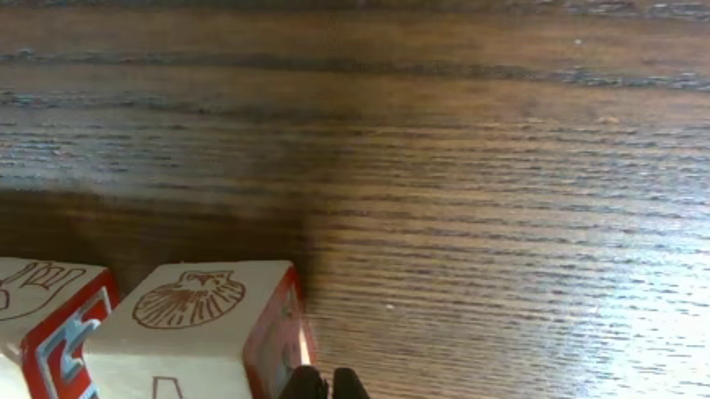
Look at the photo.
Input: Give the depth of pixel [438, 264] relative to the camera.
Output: Around 104mm.
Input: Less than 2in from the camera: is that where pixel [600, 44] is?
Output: no
